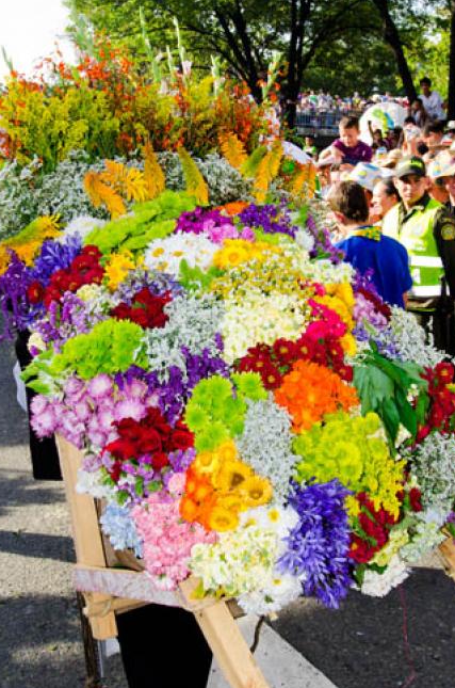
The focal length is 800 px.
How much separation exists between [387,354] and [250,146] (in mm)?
1364

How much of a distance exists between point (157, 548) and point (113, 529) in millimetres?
224

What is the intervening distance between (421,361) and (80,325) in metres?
1.10

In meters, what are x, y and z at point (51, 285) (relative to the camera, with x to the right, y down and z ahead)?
(-0.59, -0.20, 2.69)

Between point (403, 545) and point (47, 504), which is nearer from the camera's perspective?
point (403, 545)

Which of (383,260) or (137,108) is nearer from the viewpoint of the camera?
(137,108)

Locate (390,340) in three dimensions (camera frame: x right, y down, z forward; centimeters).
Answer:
(54, -1, 267)

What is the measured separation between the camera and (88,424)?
2372mm

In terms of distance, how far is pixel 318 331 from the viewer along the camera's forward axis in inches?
96.1

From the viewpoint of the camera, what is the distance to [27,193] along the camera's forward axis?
3.12 metres

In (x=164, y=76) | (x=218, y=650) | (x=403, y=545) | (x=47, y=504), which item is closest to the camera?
(x=218, y=650)

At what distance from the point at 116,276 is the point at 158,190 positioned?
58 cm

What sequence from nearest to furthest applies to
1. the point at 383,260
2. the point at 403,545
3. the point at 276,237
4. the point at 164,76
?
the point at 403,545 < the point at 276,237 < the point at 164,76 < the point at 383,260

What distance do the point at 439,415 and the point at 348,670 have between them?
1.56 m

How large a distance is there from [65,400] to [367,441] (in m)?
0.91

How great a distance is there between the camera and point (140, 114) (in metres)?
3.28

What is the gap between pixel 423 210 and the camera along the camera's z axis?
5733mm

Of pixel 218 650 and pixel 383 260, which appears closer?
pixel 218 650

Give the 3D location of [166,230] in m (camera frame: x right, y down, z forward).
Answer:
(-0.21, -0.40, 2.81)

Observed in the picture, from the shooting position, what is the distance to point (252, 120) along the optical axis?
3564mm

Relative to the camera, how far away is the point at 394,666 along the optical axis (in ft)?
11.4

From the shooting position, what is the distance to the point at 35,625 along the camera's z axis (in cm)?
392

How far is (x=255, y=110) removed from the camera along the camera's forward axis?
3.64m
